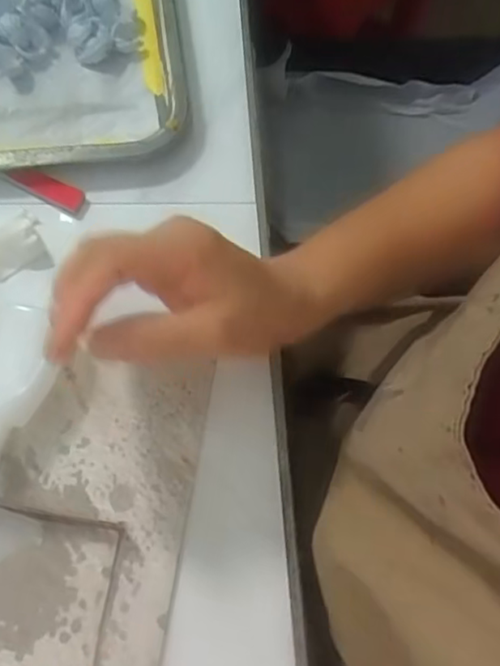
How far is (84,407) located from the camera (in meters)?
0.34

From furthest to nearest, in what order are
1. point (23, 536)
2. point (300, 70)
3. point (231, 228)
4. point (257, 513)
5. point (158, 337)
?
point (300, 70) > point (231, 228) > point (257, 513) > point (23, 536) > point (158, 337)

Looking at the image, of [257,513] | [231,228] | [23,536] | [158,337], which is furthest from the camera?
[231,228]

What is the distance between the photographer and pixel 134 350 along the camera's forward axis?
0.910 ft

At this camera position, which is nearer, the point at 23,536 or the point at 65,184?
the point at 23,536

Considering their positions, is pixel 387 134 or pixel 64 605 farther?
pixel 387 134

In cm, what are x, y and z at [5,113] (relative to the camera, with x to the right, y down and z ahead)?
(-17.3, -15.5, 41.1)

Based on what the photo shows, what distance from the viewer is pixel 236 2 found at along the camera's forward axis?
0.46 meters

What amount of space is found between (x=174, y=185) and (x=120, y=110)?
0.07 meters

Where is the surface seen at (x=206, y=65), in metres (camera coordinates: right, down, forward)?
(-0.032, -0.187, 0.429)

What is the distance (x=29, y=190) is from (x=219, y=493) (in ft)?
0.73

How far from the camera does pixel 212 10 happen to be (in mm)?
443

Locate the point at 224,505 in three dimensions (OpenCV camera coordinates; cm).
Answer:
(-1.7, 9.6, 35.8)

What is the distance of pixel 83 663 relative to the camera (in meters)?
0.29

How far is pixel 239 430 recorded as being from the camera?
1.198 ft

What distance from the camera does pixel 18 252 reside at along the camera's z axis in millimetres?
365

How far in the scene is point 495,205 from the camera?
387 mm

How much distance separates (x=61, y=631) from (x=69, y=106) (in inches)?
12.88

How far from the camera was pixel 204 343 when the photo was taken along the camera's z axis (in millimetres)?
281

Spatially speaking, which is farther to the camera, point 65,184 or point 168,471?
point 65,184

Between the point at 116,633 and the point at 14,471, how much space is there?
0.10 m

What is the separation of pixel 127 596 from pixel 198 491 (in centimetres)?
7.1

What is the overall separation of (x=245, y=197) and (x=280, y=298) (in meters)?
0.13
